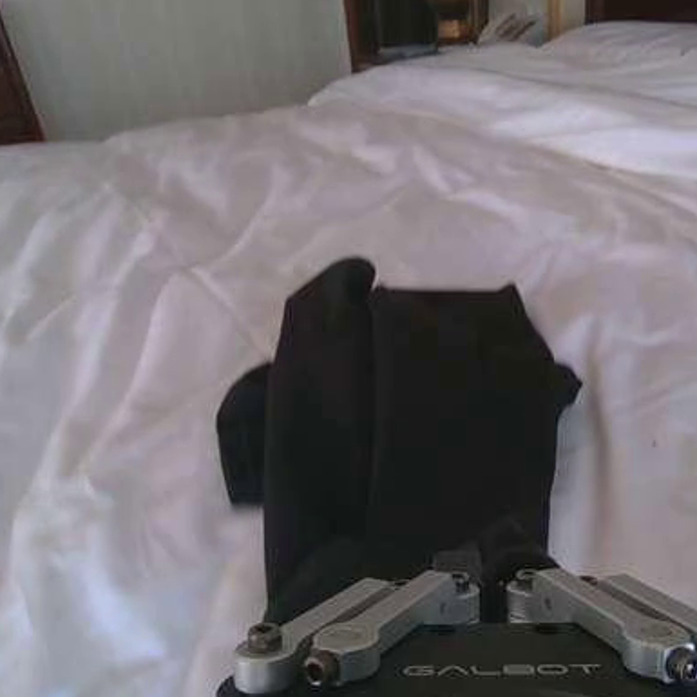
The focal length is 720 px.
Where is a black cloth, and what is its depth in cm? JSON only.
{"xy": [395, 433], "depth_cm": 45.2}
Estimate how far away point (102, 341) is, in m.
0.635
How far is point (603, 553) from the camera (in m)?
0.405
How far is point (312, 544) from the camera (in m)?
0.383
